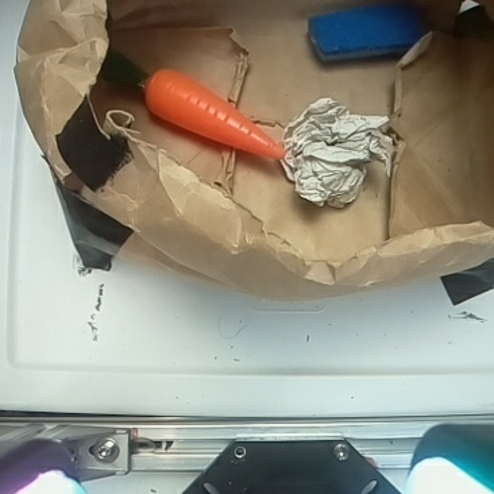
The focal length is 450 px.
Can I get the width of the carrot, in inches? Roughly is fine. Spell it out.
One inch

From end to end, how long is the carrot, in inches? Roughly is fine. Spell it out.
Four inches

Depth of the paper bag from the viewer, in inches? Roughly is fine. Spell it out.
Eleven inches

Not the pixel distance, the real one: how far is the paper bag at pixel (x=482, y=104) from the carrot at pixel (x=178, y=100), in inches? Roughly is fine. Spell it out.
Eight inches

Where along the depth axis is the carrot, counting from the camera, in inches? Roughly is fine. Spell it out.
Eleven inches

